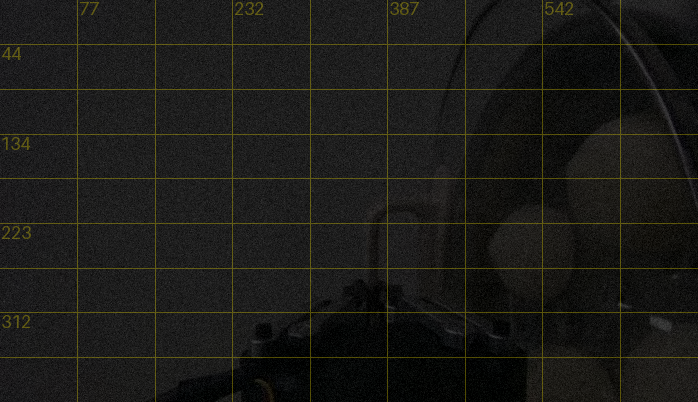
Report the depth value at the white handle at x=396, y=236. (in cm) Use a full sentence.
The white handle at x=396, y=236 is at a depth of 55.9 centimetres.
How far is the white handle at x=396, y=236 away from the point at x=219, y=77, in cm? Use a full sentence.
The 3D distance between the white handle at x=396, y=236 and the point at x=219, y=77 comes to 35.4 centimetres.
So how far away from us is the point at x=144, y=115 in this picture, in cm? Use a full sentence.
In camera coordinates, the point at x=144, y=115 has a depth of 53.6 centimetres.
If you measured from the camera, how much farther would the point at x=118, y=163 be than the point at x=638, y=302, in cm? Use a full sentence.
Measured from the camera, the point at x=118, y=163 sits behind the point at x=638, y=302 by 34.2 centimetres.
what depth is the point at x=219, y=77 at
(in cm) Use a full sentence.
Looking through the camera, the point at x=219, y=77 is about 52.1 centimetres away.
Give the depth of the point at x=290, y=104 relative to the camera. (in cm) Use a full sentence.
The point at x=290, y=104 lies at roughly 52.5 centimetres from the camera.
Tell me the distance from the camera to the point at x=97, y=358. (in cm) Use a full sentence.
The depth at the point at x=97, y=358 is 61.1 centimetres.
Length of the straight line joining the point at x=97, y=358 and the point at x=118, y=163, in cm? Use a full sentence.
The distance separating the point at x=97, y=358 and the point at x=118, y=163 is roughly 34.3 centimetres.
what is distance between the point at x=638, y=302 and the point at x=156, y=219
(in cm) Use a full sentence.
The point at x=156, y=219 lies at a distance from the point at x=638, y=302 of about 59.8 centimetres.
